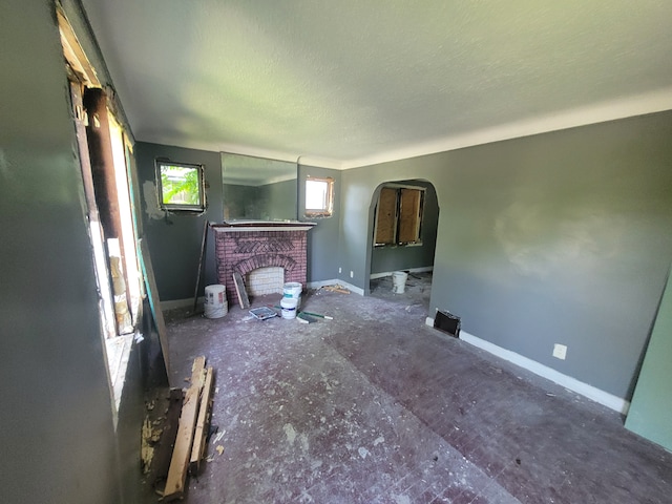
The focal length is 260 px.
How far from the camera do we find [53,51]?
0.69 metres

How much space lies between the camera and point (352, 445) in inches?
65.2

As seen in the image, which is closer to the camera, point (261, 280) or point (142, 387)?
point (142, 387)

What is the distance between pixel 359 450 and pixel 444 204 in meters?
2.65

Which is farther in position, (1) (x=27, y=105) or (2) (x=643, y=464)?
(2) (x=643, y=464)

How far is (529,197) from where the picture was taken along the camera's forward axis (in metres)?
2.42

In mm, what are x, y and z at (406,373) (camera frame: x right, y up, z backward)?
(663, -1134, -2412)

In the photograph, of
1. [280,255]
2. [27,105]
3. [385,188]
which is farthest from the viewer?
[385,188]

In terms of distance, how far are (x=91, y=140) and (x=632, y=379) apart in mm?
3931

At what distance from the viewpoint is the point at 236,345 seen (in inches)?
108

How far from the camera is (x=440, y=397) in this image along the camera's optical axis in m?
2.12

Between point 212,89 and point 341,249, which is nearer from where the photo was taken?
point 212,89

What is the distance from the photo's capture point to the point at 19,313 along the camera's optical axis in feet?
1.46

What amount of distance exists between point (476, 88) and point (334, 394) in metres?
2.49

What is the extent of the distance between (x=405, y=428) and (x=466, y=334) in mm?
1627

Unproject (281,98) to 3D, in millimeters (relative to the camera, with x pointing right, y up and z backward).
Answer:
(-422, 1200, -2012)

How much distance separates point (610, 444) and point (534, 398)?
1.49 feet

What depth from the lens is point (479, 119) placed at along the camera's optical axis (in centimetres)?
233

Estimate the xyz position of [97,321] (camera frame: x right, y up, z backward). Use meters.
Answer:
(-0.80, -0.23, -0.87)

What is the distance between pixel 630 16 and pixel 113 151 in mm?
2721

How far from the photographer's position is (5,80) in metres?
0.46

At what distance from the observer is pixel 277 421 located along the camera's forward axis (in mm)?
1814

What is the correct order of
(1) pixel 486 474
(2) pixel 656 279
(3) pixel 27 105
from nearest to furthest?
(3) pixel 27 105 → (1) pixel 486 474 → (2) pixel 656 279
